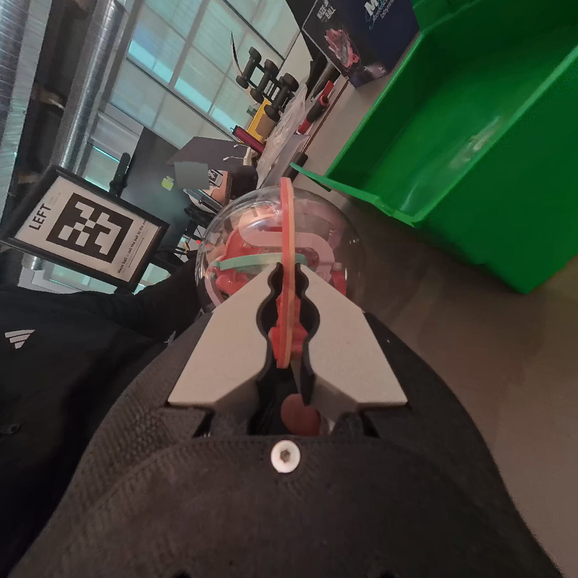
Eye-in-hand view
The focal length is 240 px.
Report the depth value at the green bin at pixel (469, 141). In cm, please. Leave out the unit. 22.1
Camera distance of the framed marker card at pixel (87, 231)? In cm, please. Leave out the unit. 68.1
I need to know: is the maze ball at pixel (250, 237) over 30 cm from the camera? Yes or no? No
